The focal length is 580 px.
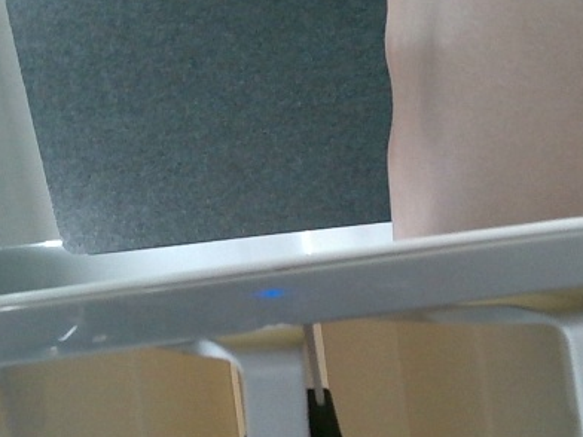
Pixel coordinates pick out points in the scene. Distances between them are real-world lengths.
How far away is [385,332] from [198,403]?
3.32 inches

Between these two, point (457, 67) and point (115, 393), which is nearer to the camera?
point (115, 393)

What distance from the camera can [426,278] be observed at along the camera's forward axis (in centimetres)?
10.7

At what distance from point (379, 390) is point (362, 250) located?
129 mm

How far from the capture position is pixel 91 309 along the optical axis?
0.361 ft

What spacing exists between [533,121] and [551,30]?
3.2 centimetres

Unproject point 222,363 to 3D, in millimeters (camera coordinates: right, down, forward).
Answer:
(-19, 40, 159)

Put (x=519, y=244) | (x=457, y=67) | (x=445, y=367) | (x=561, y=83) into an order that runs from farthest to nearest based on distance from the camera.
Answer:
(x=457, y=67), (x=445, y=367), (x=561, y=83), (x=519, y=244)

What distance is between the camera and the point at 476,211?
268mm

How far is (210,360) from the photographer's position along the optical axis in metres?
0.159

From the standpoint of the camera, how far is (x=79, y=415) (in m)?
0.141

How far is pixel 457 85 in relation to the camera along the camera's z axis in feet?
0.914

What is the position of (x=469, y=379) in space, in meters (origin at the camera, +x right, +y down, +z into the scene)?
(0.060, 0.054, 0.189)

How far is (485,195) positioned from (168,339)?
0.603 ft

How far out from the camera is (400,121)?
0.438 meters

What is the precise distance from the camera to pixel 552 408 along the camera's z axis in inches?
5.05

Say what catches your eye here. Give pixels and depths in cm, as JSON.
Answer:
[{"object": "drawer", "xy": [277, 396], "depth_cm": 10.9}]

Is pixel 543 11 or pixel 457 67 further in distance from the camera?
pixel 457 67
